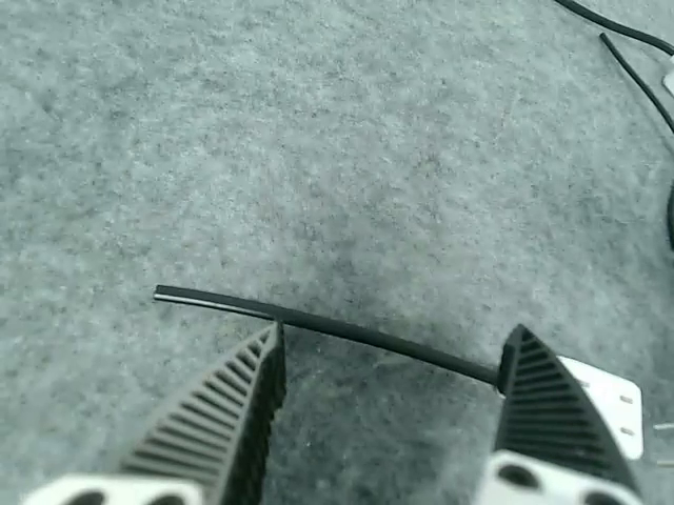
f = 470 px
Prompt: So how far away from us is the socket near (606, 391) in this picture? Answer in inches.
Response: 7.0 inches

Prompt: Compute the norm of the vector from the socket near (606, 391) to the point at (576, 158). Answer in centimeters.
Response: 12.8 centimeters

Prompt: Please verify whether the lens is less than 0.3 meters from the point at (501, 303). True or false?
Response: True

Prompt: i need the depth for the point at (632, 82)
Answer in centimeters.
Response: 29.9 centimeters

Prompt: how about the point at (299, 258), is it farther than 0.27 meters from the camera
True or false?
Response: False

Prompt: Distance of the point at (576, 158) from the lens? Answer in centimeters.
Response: 25.2 centimeters

